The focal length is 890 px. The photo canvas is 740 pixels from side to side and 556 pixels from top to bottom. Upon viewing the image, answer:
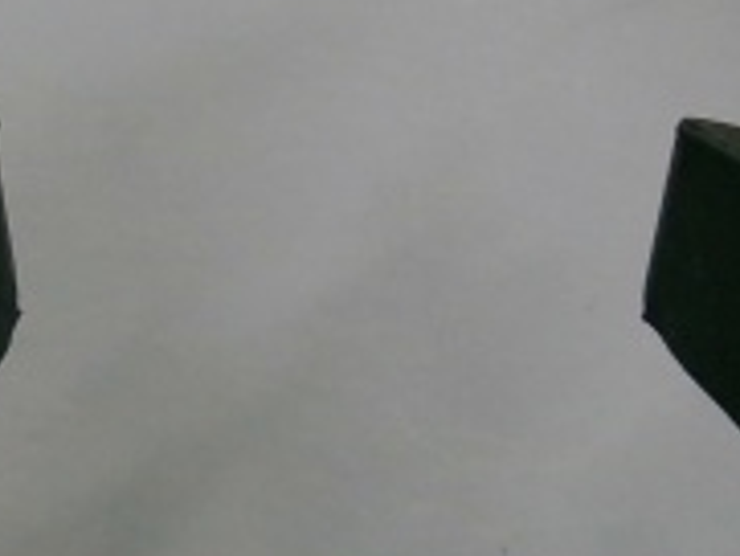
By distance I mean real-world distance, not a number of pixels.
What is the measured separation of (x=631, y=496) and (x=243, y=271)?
0.255ft

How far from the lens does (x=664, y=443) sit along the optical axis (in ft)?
0.528

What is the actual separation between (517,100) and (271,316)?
74 millimetres

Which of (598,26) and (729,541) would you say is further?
(598,26)

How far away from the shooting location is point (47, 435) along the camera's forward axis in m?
0.143

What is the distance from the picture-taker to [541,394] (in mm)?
161

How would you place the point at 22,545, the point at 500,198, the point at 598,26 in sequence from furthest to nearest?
the point at 598,26 > the point at 500,198 > the point at 22,545

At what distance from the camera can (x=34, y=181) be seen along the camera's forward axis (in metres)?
0.164

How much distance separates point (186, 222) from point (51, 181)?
28 millimetres

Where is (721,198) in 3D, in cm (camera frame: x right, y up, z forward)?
(3.7, 0.9, 9.8)

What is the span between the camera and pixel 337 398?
15.5cm

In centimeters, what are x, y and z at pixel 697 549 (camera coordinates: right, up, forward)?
(5.3, -4.5, 15.3)

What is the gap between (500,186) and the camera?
181mm

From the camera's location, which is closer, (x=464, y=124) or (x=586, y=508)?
(x=586, y=508)

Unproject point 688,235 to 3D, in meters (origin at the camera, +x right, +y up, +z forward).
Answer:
(0.036, 0.005, 0.104)

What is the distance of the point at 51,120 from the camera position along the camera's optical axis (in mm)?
171

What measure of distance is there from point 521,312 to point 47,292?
8.7 cm

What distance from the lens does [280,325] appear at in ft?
0.522

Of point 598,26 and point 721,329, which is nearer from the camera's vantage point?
point 721,329

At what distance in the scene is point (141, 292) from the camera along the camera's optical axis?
6.21 inches

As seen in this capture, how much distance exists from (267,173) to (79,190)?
0.037m

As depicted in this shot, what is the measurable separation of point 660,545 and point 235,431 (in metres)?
0.073

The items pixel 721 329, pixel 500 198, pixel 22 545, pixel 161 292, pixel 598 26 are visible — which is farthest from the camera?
pixel 598 26
